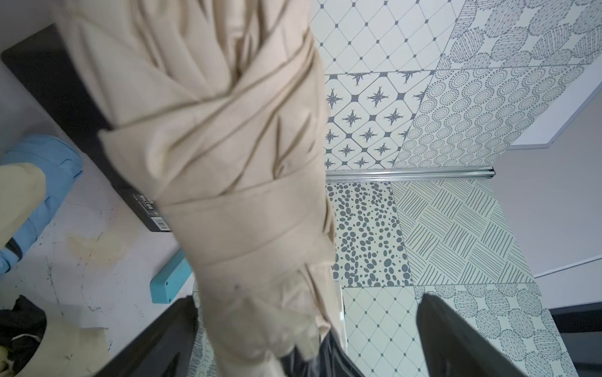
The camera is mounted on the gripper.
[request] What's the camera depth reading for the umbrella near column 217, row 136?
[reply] About 6.1 cm.
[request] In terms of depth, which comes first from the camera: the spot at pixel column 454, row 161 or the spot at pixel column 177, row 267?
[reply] The spot at pixel column 177, row 267.
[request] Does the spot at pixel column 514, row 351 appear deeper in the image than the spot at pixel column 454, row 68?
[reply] Yes.
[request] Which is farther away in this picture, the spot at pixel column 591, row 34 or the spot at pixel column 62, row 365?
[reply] The spot at pixel column 591, row 34.
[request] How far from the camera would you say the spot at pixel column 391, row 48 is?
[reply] About 49.4 cm.
